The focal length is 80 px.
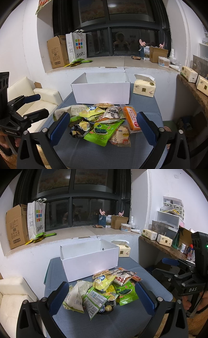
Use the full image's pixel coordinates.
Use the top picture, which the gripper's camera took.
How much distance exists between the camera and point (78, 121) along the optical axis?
28.1cm

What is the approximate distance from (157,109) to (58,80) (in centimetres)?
92.4

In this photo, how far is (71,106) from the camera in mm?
327

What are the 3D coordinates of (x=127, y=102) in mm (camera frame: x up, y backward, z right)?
(-61, -386, 125)

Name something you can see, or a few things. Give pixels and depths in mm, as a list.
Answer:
- blue-grey table [104, 154]: 203 mm
- orange packet [132, 119]: 281 mm
- open white box [101, 91]: 378 mm
- green seaweed packet [104, 131]: 234 mm

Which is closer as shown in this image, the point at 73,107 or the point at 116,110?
the point at 116,110

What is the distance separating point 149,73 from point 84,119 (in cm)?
52.9

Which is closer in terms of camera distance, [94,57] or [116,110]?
[116,110]

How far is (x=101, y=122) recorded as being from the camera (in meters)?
0.237

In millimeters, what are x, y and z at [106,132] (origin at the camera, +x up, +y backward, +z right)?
(-134, -228, 11)

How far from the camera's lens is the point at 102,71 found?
53.9 cm

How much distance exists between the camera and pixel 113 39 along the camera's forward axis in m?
0.932

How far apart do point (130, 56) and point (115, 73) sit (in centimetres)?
58.7

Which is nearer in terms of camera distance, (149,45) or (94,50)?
(149,45)

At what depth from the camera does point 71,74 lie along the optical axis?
0.706 meters

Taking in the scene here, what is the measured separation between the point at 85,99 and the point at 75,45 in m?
0.764

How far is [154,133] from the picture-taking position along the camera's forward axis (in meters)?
0.059

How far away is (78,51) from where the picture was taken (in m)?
0.918
